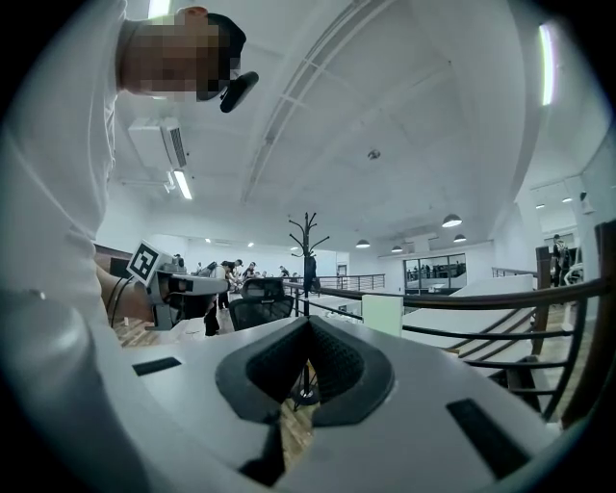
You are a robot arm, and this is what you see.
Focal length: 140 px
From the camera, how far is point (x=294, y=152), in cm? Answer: 273.6 centimetres
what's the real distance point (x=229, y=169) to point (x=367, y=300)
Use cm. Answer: 370.5 centimetres
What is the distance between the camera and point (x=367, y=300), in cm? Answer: 83.6 centimetres
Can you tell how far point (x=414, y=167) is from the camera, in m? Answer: 2.800 metres
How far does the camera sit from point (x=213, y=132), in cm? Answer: 188.5 centimetres
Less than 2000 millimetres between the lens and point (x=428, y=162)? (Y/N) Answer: N
